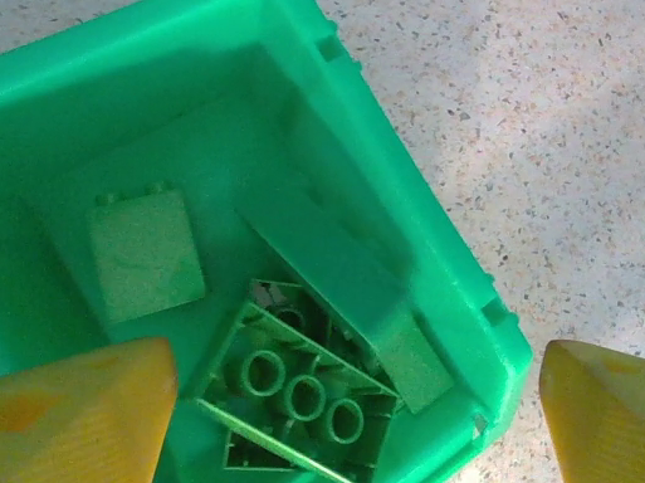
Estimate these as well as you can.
**Question:** Does the square brick stretch wider than 2 centimetres? Return JSON.
**Answer:** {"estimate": true}

**Question:** What's the camera depth reading for the brick turned underside-up (centimetres)? Return JSON.
**Answer:** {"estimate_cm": 15.6}

**Question:** Between the brick turned underside-up at (299, 394) and the green bin at (381, 130), how far is it (centimetres)? Return JSON.
**Answer:** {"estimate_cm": 8.8}

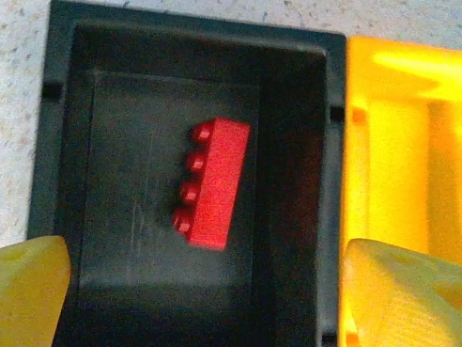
**Question:** Does the single red brick stretch wider than 1 centimetre? Return JSON.
**Answer:** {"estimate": true}

**Question:** What's the camera depth reading for the single red brick (centimetres)? Return JSON.
**Answer:** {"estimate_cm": 18.4}

**Question:** Between the black bin at (50, 133) and the single red brick at (213, 181), how far is it (centimetres)? Return JSON.
**Answer:** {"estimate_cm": 8.5}

